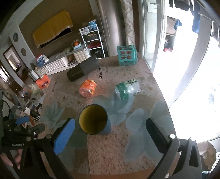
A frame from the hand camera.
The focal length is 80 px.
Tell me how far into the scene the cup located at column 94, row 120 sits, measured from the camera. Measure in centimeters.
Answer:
26.1 centimeters
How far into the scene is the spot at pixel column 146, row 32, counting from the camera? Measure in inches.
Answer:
42.2 inches
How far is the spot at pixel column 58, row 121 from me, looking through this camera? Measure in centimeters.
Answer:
31.8 centimeters
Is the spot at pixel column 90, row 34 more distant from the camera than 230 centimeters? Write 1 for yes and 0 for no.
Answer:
0
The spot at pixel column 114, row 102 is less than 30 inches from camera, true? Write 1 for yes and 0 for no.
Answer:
1
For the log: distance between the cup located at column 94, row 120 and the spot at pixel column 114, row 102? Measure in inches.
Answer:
4.3 inches
